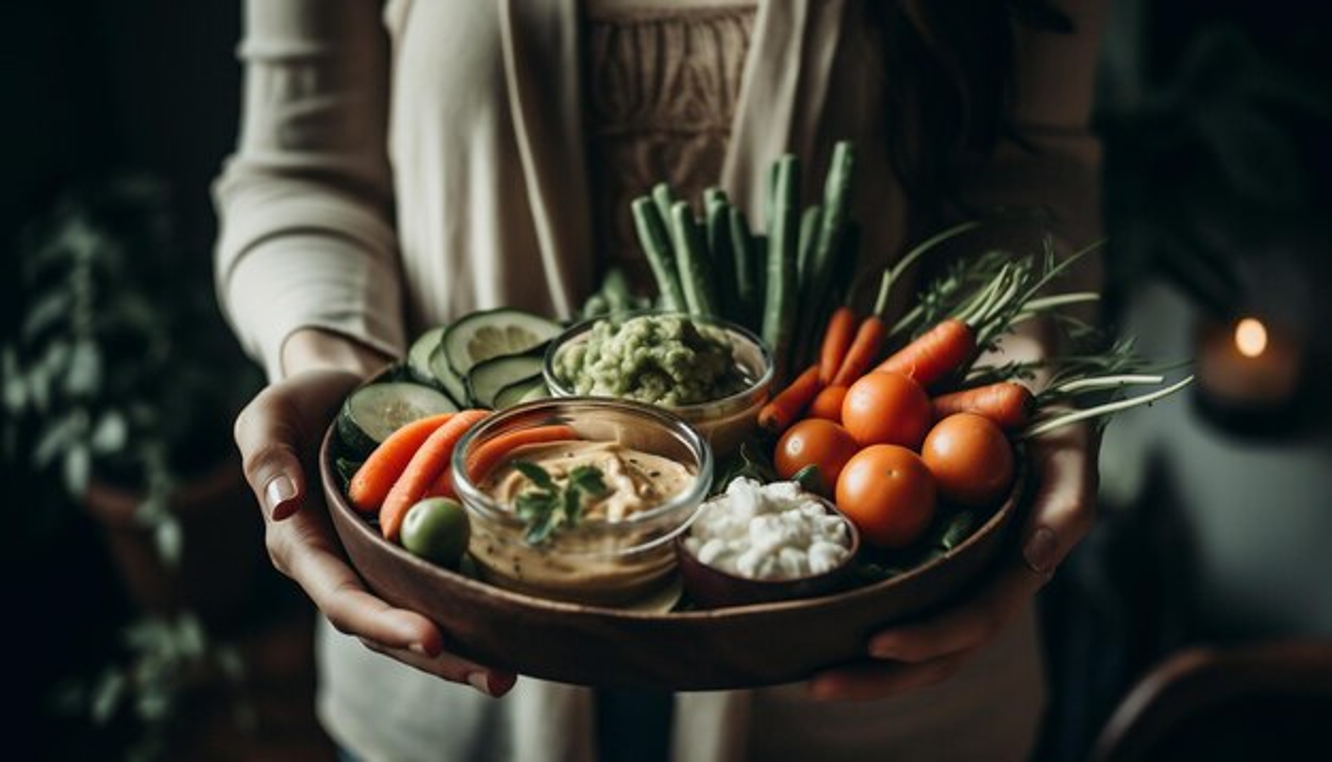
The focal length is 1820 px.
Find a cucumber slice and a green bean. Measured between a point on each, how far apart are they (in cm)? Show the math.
Cucumber slice: pixel (386, 411), depth ~ 87.4 cm
Green bean: pixel (781, 264), depth ~ 92.3 cm
Gap in the image plane ~ 20.6 cm
Depth gap = 92.3 - 87.4 = 4.9 cm
Distance = sqrt(gap in the image plane**2 + depth gap**2) = sqrt(20.6**2 + 4.9**2) = 21.2 cm
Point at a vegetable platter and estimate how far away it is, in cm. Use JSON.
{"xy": [633, 469], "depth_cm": 83.2}
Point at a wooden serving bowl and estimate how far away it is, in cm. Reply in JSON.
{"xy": [658, 633], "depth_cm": 76.8}
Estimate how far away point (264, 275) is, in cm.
97.8
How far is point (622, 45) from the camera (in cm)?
93.6
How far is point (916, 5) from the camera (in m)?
0.92
